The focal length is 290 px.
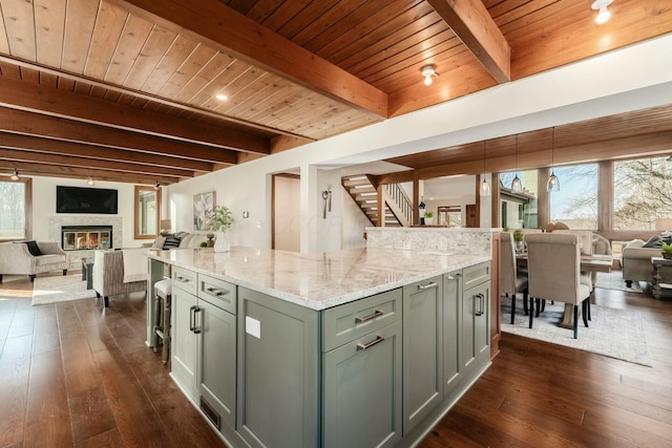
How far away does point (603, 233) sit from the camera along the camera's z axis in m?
6.36

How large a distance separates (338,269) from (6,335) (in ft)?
12.6

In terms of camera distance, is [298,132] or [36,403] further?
[298,132]

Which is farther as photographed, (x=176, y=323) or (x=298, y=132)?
(x=298, y=132)

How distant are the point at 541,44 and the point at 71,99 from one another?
447cm

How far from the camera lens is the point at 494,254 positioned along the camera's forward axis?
2.57 metres

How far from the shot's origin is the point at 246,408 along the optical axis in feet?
4.84

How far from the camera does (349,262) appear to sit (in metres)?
2.14

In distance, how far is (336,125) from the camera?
12.1 feet

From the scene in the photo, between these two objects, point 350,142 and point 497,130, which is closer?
point 497,130

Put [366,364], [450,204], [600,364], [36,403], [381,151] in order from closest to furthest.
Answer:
1. [366,364]
2. [36,403]
3. [600,364]
4. [381,151]
5. [450,204]

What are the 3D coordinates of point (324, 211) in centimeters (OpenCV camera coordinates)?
(-18, -21, 480)

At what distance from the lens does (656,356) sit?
8.55 feet

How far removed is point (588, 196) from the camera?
6762 millimetres

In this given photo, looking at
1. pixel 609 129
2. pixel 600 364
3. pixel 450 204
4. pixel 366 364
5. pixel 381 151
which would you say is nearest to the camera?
pixel 366 364

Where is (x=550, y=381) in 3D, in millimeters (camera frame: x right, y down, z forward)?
(1669, 1224, 2268)

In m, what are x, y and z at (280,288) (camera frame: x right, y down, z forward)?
(-0.24, 0.28, 1.28)

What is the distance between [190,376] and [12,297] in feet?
16.2

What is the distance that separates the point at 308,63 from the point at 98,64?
1.60 meters

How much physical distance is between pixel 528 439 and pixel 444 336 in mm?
693

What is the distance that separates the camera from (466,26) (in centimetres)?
168

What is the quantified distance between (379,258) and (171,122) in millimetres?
3371

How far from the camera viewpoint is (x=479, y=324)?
90.7 inches
